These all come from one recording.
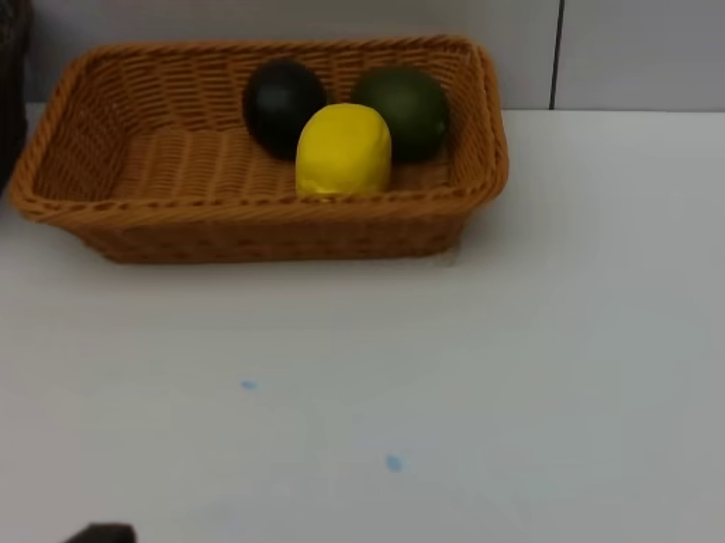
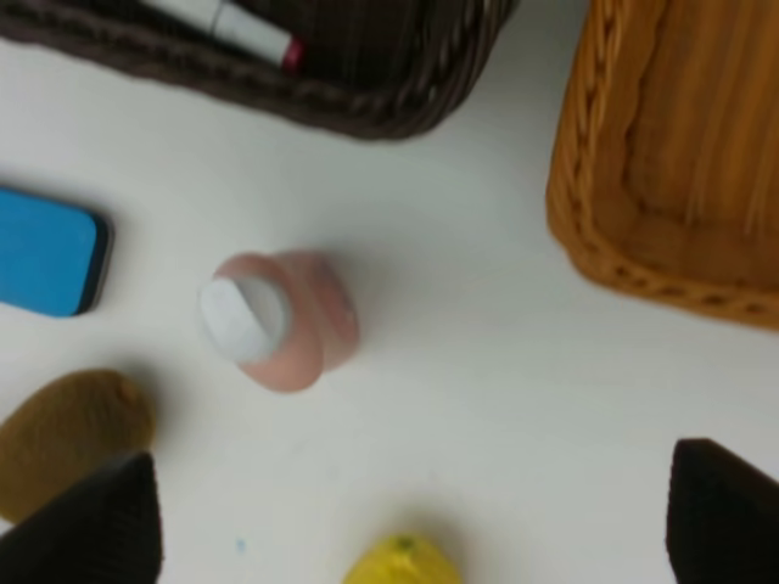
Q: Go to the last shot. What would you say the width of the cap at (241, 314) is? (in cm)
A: 2.5 centimeters
